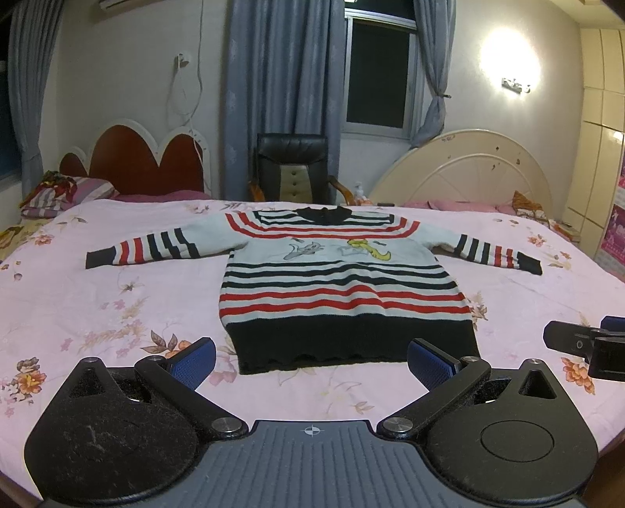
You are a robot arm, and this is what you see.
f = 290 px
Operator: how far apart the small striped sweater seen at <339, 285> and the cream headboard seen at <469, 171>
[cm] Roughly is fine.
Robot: 205 cm
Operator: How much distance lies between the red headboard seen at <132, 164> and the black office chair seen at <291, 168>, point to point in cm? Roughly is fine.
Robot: 116 cm
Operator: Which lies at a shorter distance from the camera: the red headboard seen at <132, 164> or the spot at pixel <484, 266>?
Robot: the spot at pixel <484, 266>
